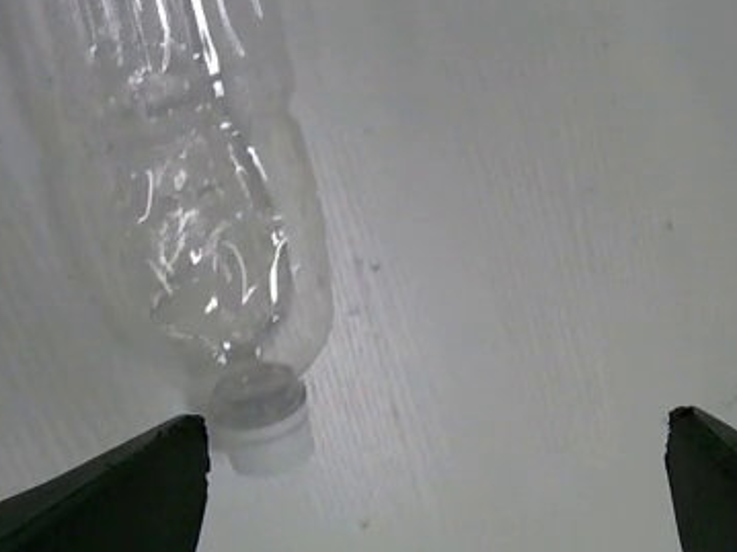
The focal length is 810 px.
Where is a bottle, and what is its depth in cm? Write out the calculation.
Location: (130, 9)
Opposite edges: (46, 175), (290, 67)
Apparent size = √((290 - 46)² + (175 - 67)²) = 267 px
True size ≈ 8.7 cm
Depth = focal length · true size / apparent size = 810 · 8.7 / 267 = 26.4 cm
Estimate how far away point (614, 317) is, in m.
0.362
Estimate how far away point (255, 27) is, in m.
0.275
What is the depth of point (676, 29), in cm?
35.8
